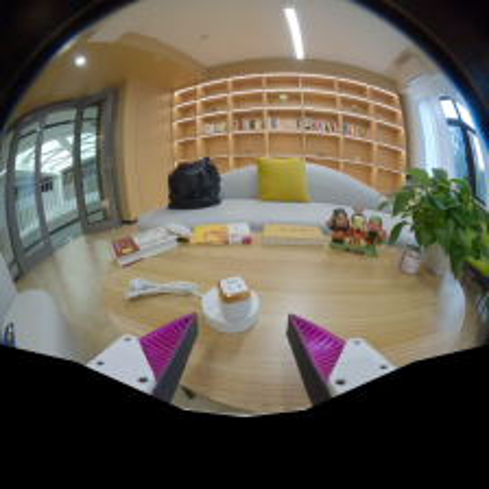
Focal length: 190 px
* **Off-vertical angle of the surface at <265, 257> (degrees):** 90
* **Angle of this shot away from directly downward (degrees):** 65
